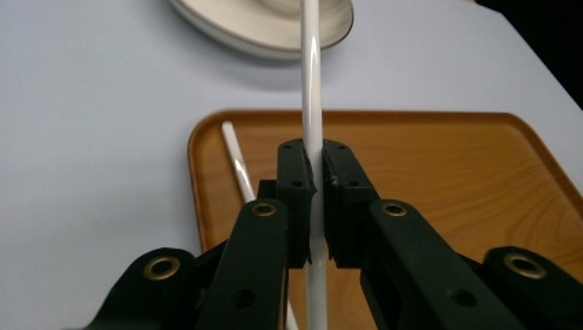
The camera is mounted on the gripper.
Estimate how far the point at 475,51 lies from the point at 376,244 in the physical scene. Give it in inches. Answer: Approximately 17.9 inches.
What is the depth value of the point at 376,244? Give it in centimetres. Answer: Approximately 7.1 centimetres.
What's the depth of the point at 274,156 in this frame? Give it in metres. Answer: Approximately 0.204 metres.
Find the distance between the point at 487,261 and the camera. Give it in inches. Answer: Approximately 2.4 inches.
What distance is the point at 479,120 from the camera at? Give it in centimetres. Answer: Approximately 32.0 centimetres.
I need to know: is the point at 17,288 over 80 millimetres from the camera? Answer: Yes.
